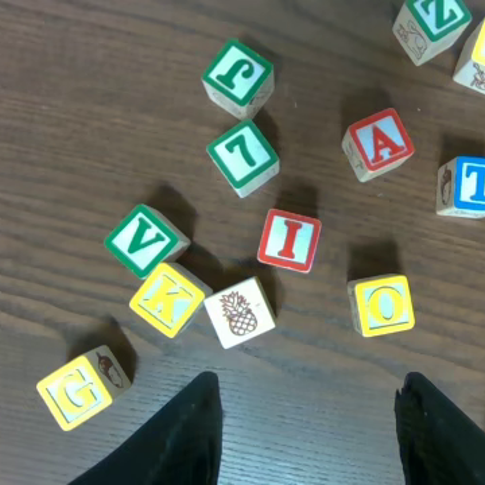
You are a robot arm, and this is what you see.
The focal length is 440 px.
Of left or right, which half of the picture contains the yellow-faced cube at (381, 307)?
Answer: right
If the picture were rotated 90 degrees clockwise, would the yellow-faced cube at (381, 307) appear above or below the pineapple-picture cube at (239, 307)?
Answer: below
